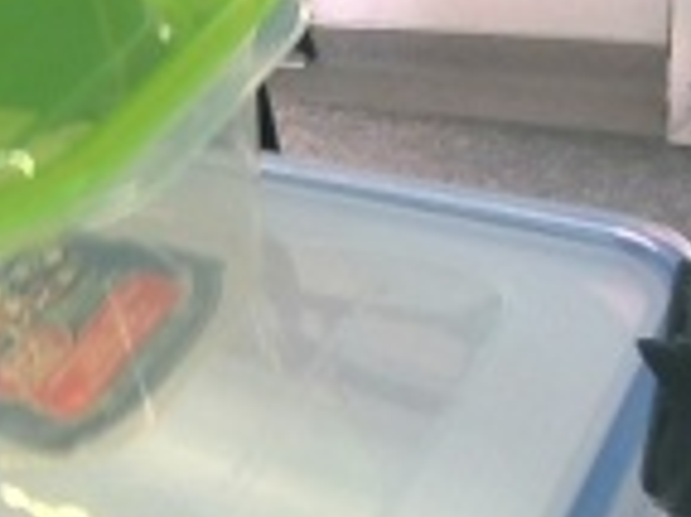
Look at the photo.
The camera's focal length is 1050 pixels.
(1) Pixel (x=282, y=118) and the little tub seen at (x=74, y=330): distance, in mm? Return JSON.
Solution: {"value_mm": 1756}
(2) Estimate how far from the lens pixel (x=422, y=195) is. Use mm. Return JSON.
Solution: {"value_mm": 214}
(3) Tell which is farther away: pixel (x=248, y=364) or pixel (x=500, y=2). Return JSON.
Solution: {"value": "pixel (x=500, y=2)"}
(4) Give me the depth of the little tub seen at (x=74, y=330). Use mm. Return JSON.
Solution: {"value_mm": 193}
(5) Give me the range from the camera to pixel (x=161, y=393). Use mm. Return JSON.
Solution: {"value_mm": 179}
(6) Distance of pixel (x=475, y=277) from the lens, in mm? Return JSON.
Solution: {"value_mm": 193}
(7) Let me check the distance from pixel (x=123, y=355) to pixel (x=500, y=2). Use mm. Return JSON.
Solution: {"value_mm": 1734}
